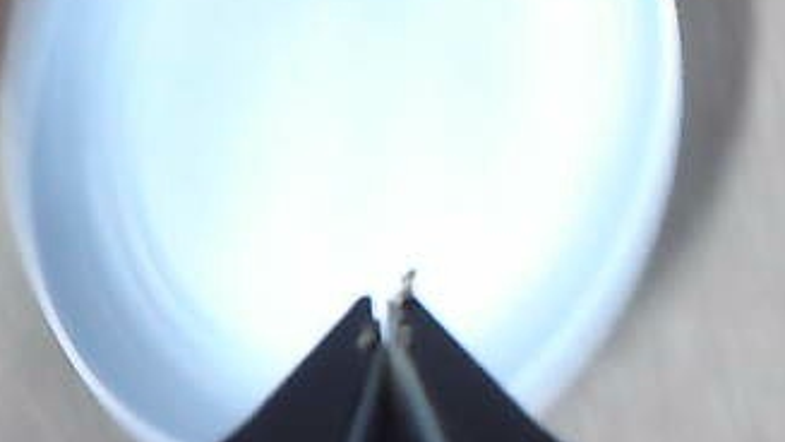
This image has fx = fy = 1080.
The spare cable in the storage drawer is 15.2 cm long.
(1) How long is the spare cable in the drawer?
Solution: The spare cable is 15.2 cm long.
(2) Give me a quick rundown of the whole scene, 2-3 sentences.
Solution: A pale bluish-white round dish with a raised rim fills most of the view, and its middle is washed out by bright light. Two dark, pointed gripper fingers come up from the bottom edge, with small brownish bits or worn spots near their tips. The surface around the dish is a blurry greyish beige, with a shadow along the right side.
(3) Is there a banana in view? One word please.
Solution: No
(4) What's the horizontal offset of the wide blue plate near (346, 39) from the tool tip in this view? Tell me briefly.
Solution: Best guess: 1.1cm left.
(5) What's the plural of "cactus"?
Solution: Cacti or cactuses
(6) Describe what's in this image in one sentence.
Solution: A dark two-fingered gripper points into a pale, round, rimmed dish that is brightly overexposed, resting on a greyish-beige surface.
